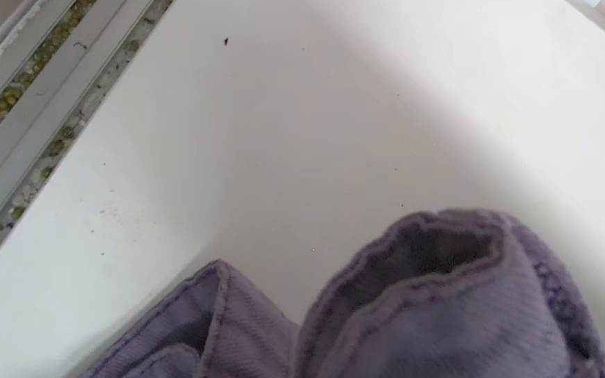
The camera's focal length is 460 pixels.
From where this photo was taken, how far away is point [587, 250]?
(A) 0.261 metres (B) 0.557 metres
A
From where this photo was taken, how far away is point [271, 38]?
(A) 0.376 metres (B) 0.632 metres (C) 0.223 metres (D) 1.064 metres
C
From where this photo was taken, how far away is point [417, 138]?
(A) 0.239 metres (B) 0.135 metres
A
